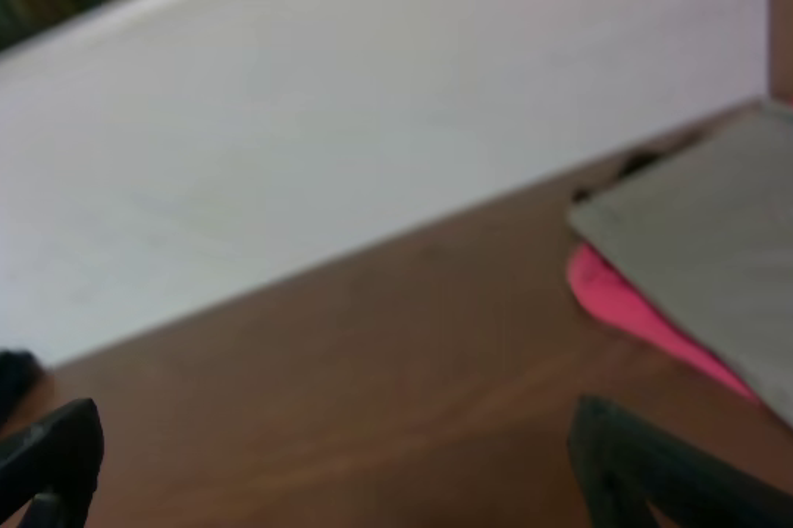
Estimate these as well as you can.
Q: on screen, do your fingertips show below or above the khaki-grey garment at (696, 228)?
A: In the picture, the fingertips are below the khaki-grey garment at (696, 228).
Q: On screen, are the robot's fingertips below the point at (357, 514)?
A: No.
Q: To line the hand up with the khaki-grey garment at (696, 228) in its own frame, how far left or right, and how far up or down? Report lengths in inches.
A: The gripper should go 11.0 inches to the right and 2.2 inches down.
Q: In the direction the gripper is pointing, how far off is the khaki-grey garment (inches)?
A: Roughly 10.7 inches.
